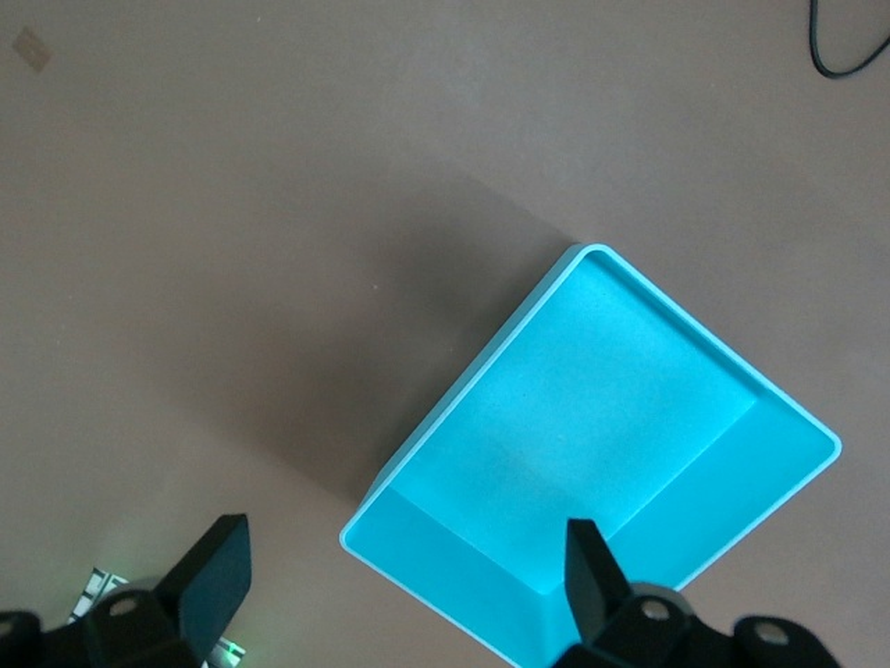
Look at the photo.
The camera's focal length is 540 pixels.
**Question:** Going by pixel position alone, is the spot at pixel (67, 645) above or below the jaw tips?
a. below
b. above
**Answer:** a

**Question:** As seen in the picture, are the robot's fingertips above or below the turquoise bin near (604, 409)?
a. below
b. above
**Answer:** a

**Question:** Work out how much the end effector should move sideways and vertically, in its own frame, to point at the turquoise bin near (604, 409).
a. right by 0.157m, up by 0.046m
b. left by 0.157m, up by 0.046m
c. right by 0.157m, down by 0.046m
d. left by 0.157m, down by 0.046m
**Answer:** c

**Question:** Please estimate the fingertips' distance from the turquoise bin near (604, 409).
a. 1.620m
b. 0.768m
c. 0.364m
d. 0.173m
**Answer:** c

